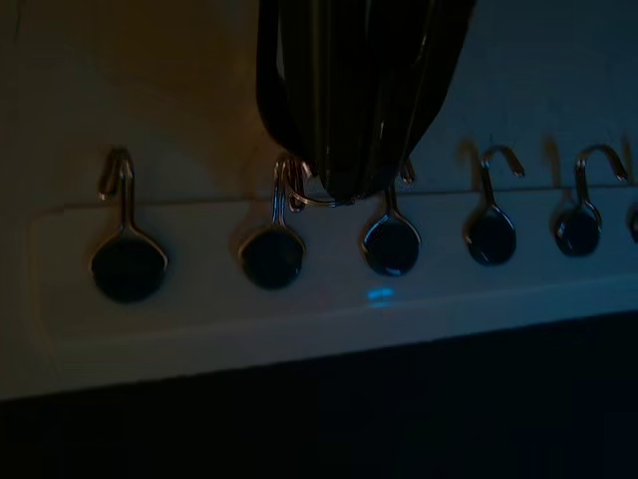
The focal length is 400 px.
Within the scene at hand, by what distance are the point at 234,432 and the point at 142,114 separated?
0.10 metres

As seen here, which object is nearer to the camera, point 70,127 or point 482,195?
point 70,127

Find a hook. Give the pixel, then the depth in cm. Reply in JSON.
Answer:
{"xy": [281, 199], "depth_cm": 12.9}

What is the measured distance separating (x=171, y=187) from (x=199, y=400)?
6.9 centimetres

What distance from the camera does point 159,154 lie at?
4.62 inches

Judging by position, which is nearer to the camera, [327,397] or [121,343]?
[121,343]

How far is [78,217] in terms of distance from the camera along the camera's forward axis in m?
0.11

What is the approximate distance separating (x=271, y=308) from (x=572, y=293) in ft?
0.42

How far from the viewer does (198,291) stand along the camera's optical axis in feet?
0.41

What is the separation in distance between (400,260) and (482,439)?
0.274ft

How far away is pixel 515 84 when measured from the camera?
15.2cm

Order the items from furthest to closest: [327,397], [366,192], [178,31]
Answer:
[327,397] → [178,31] → [366,192]

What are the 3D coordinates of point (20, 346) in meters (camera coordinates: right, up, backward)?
(-0.085, -0.029, -0.111)

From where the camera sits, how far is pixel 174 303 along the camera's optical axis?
12.2 centimetres

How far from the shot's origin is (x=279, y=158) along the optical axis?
128 mm

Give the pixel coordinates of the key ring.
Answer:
[320, 195]

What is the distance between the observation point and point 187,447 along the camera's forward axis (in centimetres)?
12.7

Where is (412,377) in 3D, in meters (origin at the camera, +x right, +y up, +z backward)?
(0.035, -0.050, -0.148)

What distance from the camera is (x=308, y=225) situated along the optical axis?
13.2 centimetres
